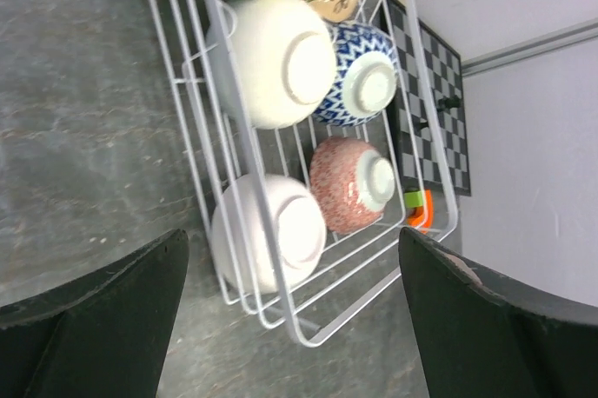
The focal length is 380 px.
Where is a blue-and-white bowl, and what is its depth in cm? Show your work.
Position in the image: (360, 96)
Edge pixels: (349, 126), (369, 25)
Apparent size = sqrt((369 - 349)**2 + (126 - 25)**2) = 103 px
Actual size ~ 10.2 cm
Distance = focal length * actual size / apparent size = 380 * 10.2 / 103 = 37.6 cm
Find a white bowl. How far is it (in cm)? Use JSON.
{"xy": [299, 223], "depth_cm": 30.9}
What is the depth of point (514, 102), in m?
0.782
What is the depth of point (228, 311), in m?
0.345
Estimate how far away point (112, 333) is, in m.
0.088
